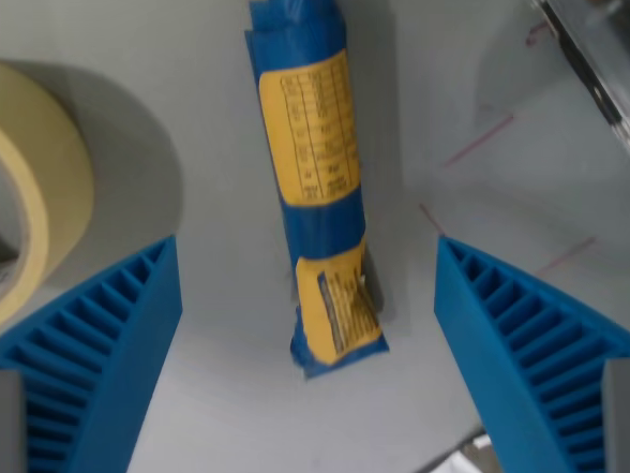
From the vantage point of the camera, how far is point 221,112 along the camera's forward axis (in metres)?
0.258

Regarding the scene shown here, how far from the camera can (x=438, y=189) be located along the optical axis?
268 mm

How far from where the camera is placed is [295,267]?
256 mm

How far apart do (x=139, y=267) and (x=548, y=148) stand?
183mm

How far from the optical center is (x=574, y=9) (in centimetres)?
23.0

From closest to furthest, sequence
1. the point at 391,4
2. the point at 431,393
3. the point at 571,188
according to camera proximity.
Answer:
1. the point at 391,4
2. the point at 571,188
3. the point at 431,393

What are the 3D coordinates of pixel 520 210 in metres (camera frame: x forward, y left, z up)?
(0.271, -0.085, 0.011)

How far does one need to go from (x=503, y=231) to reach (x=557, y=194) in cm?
2.6

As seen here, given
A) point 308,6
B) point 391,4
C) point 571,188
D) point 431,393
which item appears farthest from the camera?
point 431,393

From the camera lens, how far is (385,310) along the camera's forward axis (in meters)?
0.290

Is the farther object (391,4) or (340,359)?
(340,359)

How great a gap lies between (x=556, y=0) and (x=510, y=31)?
19mm

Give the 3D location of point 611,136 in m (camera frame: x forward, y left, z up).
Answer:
(0.258, -0.116, 0.039)

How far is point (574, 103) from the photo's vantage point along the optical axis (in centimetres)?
25.3

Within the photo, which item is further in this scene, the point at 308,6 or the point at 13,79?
the point at 13,79

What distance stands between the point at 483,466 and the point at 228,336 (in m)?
0.140

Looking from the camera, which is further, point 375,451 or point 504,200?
point 375,451

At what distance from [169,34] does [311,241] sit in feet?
0.311

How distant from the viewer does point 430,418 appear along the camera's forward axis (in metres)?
0.311

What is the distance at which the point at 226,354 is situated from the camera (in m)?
0.300

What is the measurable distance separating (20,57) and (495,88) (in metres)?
0.183

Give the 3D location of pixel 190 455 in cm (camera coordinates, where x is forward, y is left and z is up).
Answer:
(32.1, 6.2, -10.8)

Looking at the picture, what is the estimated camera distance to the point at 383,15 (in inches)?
9.56
